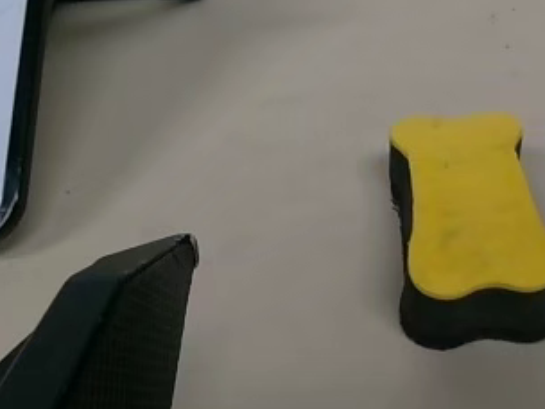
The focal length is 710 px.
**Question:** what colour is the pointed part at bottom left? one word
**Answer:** Black

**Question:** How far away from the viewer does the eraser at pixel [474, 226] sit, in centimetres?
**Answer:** 15.9 cm

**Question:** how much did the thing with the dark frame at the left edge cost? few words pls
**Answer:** can't tell from a photo

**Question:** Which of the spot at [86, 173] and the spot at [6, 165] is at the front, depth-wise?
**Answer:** The spot at [6, 165]

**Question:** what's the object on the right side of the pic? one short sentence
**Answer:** It's a yellow and black eraser.

